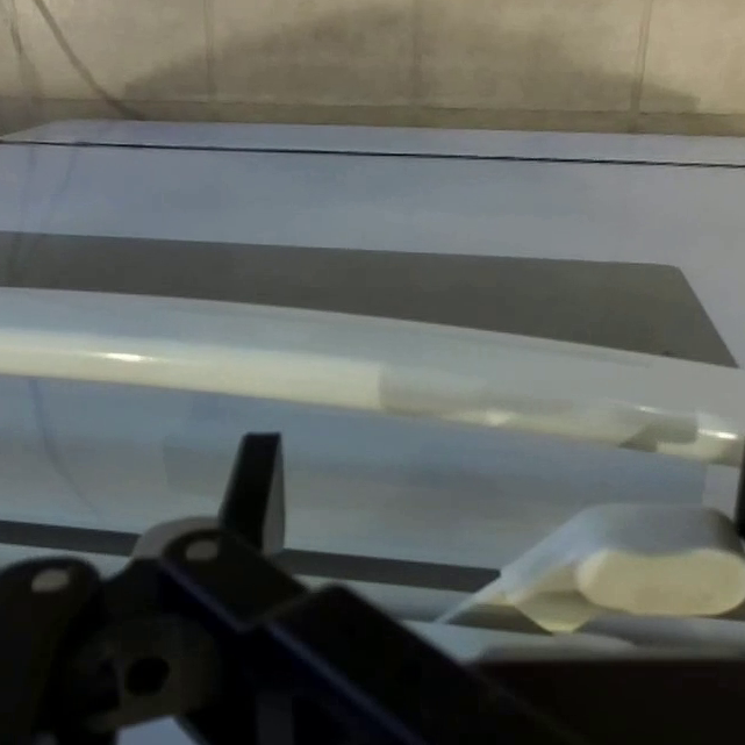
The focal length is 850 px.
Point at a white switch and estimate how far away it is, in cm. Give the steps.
Pixel: (657, 579)
Edge pixels: (588, 508), (601, 617)
Span in pixels = √((601 − 588)² + (617 − 508)²) = 110 px
Real span ≈ 2.1 cm
Depth = focal length × real span ÷ span in pixels = 850 × 2.1 ÷ 110 = 16.2 cm
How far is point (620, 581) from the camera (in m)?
0.16
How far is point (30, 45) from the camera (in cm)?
100.0
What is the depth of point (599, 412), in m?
0.19
